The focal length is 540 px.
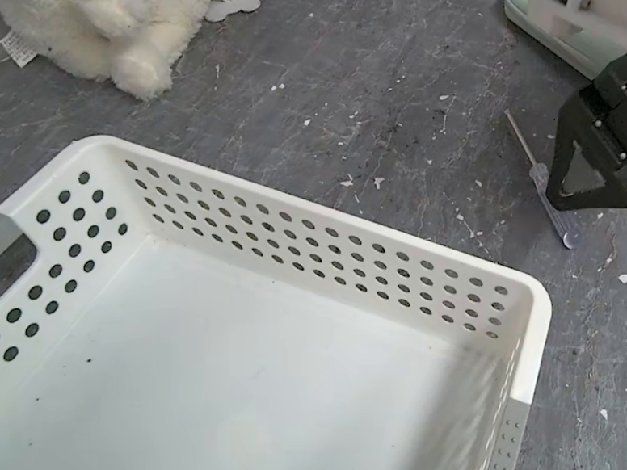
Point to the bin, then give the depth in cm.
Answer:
[301, 394], 35.4 cm

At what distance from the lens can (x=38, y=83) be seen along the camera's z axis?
0.58 metres

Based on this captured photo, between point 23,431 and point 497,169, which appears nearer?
point 23,431

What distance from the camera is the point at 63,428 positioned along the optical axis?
0.37 metres

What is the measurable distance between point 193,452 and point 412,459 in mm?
124

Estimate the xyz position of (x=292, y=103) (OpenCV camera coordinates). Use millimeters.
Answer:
(-13, -112, 520)

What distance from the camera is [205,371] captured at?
14.78 inches

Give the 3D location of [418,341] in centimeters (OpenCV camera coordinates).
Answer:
(7.0, 6.6, 35.7)

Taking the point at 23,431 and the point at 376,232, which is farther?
the point at 23,431

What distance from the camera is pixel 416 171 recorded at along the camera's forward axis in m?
0.45

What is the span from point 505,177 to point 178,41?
0.32 metres

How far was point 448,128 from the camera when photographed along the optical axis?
47.0 cm

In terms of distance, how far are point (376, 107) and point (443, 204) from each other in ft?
0.41

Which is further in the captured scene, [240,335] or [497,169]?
[497,169]

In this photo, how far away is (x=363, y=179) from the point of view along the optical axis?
1.480ft

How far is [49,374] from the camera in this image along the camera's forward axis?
39.4 cm

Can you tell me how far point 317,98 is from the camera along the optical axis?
20.45 inches

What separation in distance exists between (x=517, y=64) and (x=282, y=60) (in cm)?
23.1
